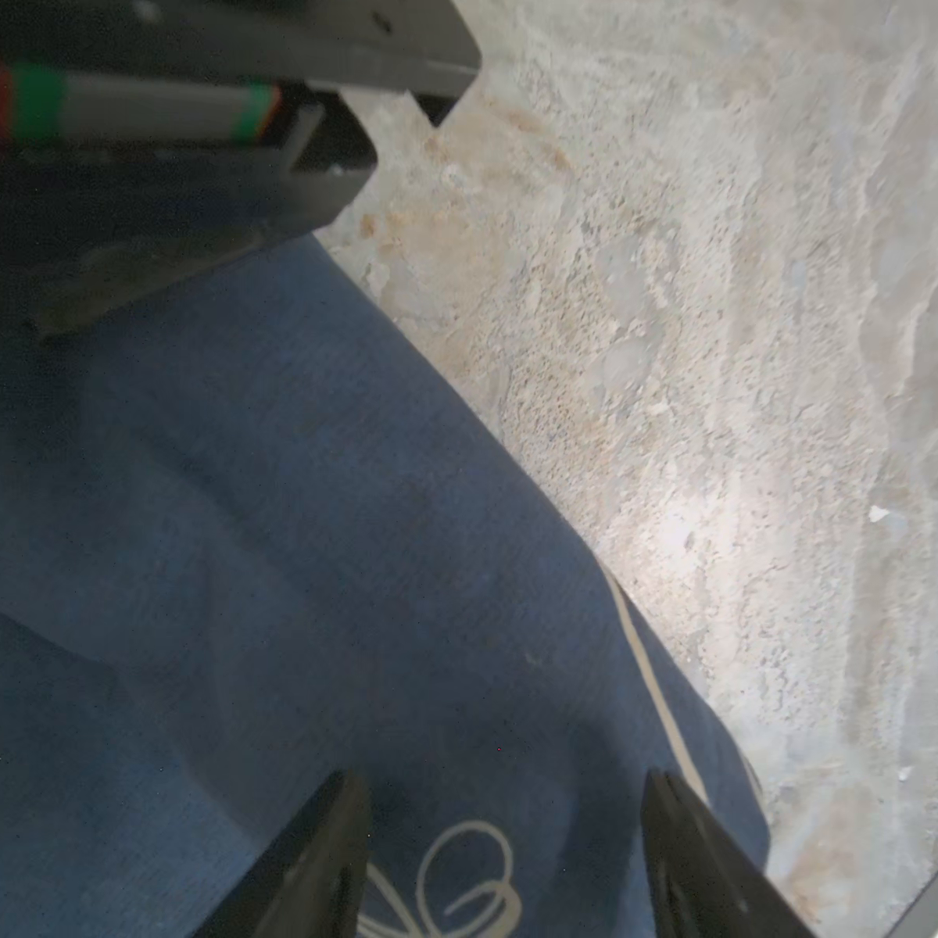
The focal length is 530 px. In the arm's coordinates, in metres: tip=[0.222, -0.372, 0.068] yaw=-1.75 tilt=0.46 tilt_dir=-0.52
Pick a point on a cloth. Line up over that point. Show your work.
Cloth: at (26, 617)
Where the gripper would land: (487, 662)
Offset right in the picture ≈ -0.099 m
Offset up in the picture ≈ 0.022 m
Picture right, in the arm's axes = (cos(yaw), sin(yaw)) = (cos(-1.75), sin(-1.75)) = (-0.178, -0.984)
Picture up, in the arm's axes = (-sin(yaw), cos(yaw)) = (0.984, -0.178)
Move = offset right × picture right + offset up × picture up = -0.099 × (-0.178, -0.984) + 0.022 × (0.984, -0.178) = (0.039, 0.093) m
Target = tip + move = (0.222, -0.372) + (0.039, 0.093) = (0.261, -0.279) m
Length of the move = √(0.039² + 0.093²) = 0.101 m
Lined up to begin with (within 0.02 m)? 0.101 ≥ 0.02, so no
